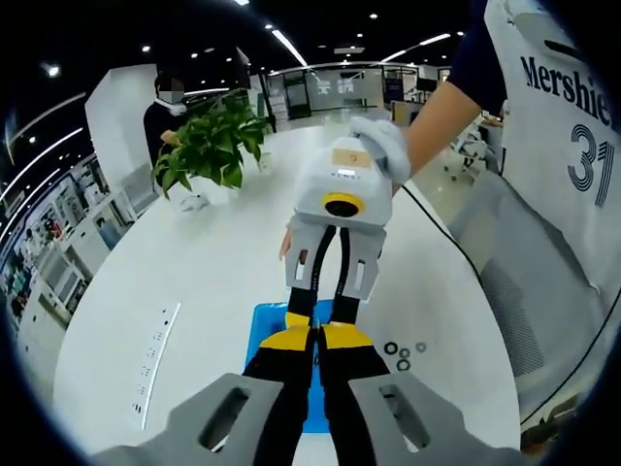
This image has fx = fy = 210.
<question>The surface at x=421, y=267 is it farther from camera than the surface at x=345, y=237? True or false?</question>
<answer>True.</answer>
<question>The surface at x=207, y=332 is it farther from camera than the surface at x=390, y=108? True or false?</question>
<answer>False.</answer>
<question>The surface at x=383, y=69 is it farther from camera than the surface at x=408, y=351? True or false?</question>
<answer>True.</answer>
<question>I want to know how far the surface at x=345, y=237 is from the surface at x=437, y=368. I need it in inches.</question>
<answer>8.8 in.</answer>
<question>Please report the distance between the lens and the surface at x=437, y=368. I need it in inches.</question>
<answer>7.6 in.</answer>
